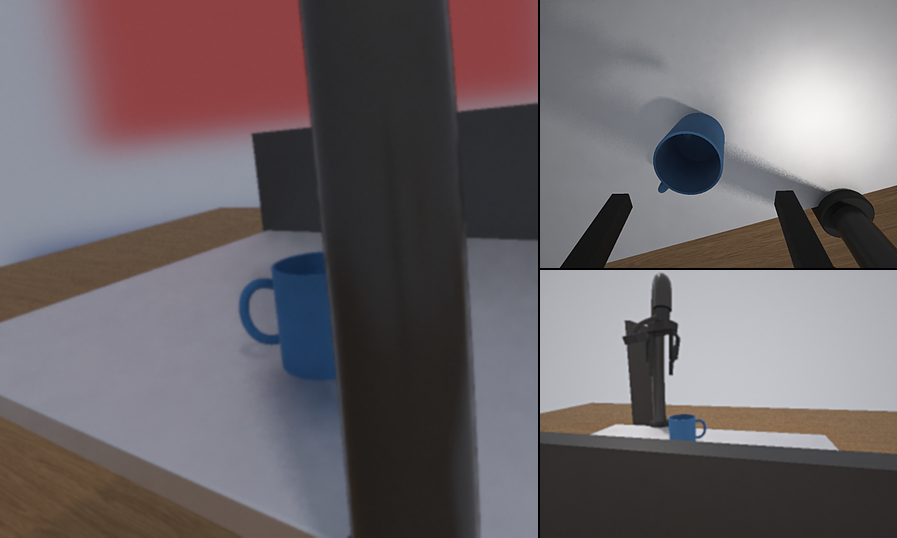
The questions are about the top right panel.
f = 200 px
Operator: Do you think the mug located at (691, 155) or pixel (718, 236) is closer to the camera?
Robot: The mug located at (691, 155).
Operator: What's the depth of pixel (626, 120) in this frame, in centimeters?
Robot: 33.4 centimeters.
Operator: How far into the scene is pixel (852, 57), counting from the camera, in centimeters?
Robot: 28.8 centimeters.
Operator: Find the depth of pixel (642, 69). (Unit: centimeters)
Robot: 30.7 centimeters.
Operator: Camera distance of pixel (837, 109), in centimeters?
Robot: 31.2 centimeters.
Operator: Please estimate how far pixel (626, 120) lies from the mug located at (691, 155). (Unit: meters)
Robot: 0.119 meters.
